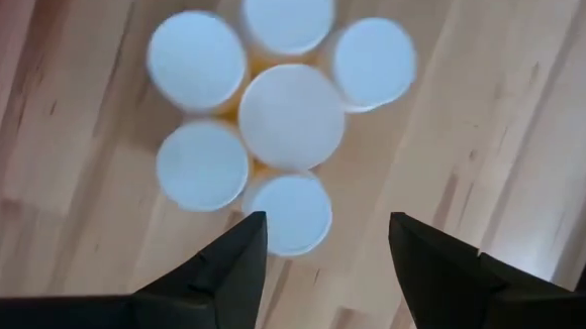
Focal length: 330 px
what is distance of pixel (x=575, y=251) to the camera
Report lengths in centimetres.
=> Close to 25 cm.
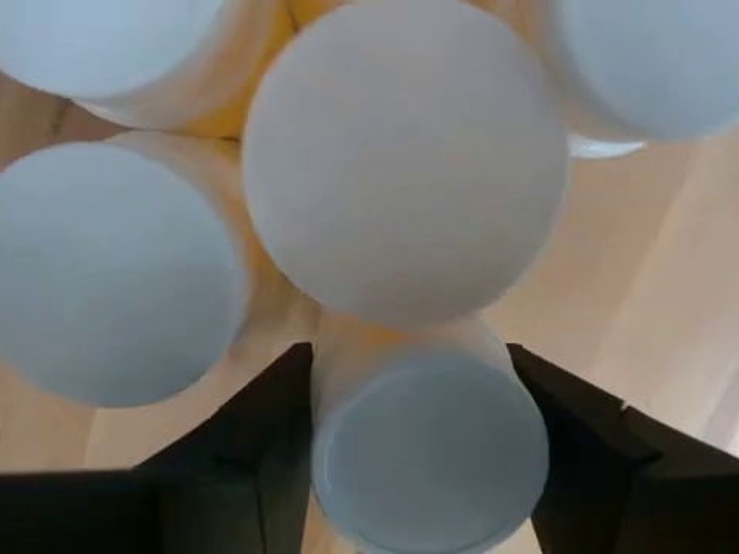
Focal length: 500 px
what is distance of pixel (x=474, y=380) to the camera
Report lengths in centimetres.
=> Close to 7 cm.
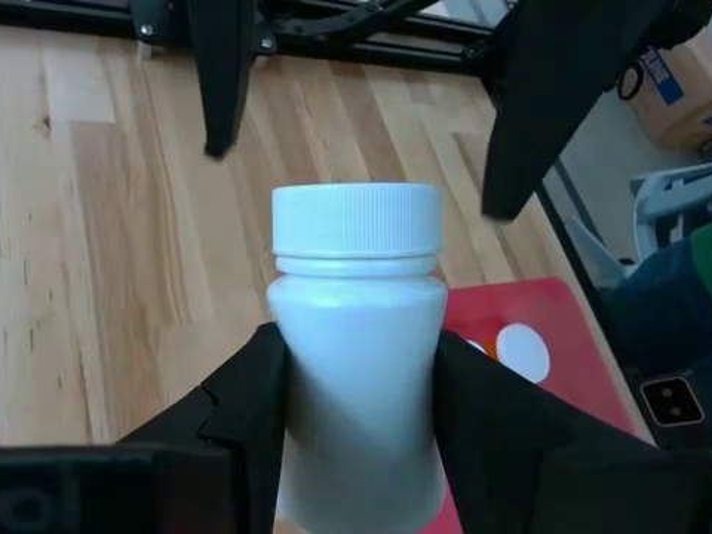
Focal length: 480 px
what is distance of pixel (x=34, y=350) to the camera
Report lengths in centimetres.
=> Close to 27 cm.
